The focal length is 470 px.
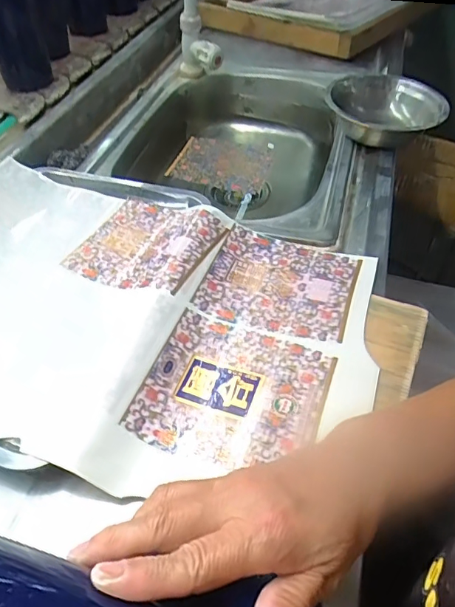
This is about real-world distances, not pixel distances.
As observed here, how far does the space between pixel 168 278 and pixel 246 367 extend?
11.6 centimetres

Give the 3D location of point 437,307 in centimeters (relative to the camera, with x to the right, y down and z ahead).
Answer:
(47.4, 0.9, 105.1)

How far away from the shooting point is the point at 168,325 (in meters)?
0.41

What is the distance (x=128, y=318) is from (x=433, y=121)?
1.597ft

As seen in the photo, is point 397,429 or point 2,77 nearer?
point 397,429

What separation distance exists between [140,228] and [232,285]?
0.449 ft

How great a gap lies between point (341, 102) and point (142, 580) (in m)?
0.62

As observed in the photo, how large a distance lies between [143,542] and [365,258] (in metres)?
0.36

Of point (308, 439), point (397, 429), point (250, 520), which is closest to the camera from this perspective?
point (250, 520)

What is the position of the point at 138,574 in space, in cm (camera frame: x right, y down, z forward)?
(-3.8, 11.7, 20.1)

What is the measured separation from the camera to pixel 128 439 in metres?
0.35

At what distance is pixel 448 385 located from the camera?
31.6 cm

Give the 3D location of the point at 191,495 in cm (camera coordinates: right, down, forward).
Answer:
(-1.9, 10.0, 24.3)

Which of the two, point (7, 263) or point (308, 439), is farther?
point (7, 263)

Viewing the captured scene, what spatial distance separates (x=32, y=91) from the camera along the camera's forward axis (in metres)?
0.76

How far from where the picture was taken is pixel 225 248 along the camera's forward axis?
497 millimetres

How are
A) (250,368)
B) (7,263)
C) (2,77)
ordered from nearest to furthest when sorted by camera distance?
(250,368) → (7,263) → (2,77)

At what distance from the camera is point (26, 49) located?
27.98 inches

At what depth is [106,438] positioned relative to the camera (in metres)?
0.34

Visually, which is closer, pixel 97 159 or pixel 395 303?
pixel 395 303

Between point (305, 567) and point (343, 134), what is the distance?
1.932 ft

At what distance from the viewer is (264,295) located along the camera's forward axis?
18.17 inches

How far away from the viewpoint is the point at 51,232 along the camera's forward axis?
1.737 feet
